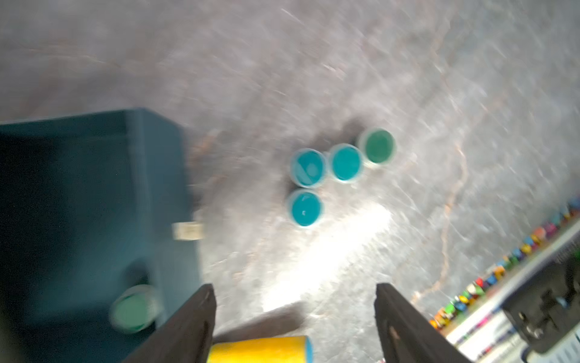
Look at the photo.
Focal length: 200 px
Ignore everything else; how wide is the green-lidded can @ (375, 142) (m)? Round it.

Somewhere near 0.03 m.

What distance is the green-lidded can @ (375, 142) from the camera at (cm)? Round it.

The green-lidded can @ (375, 142) sits about 18 cm away.

